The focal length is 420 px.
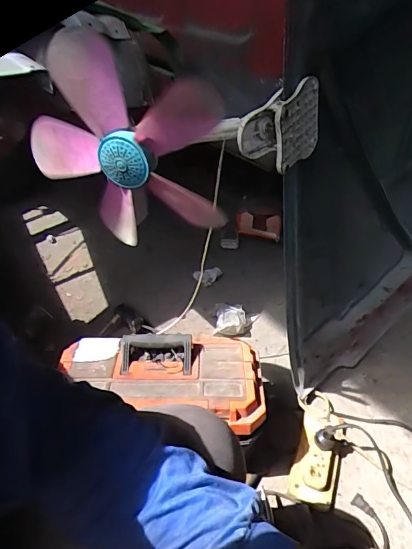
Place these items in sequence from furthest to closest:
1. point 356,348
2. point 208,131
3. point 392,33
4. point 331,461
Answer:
point 356,348 > point 331,461 > point 392,33 > point 208,131

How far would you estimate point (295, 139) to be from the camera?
0.58 m

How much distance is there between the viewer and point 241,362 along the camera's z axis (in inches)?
30.92

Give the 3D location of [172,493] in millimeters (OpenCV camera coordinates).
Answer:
(-26, 168, 323)

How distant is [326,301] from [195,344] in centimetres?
32.9

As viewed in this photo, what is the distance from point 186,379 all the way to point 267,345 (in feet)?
1.28

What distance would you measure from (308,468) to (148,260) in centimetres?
74.7

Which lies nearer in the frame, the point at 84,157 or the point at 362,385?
the point at 84,157

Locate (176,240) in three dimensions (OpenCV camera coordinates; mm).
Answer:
(-83, -97, 1209)

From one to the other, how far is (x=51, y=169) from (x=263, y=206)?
90.7 cm

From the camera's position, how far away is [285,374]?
1018 mm

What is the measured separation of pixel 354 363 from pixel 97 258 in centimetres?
85.1

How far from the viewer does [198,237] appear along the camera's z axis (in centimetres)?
118.1

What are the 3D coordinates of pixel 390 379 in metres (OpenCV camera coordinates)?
(0.446, 0.255, 1.019)

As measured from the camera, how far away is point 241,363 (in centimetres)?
78.4

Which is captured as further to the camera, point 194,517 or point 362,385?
point 362,385

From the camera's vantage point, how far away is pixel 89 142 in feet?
1.82

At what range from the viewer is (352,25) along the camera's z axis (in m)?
0.60

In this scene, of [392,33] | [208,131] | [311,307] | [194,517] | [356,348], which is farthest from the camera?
[356,348]

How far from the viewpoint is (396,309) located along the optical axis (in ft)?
3.81

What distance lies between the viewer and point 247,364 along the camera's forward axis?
784mm

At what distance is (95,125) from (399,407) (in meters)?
0.88
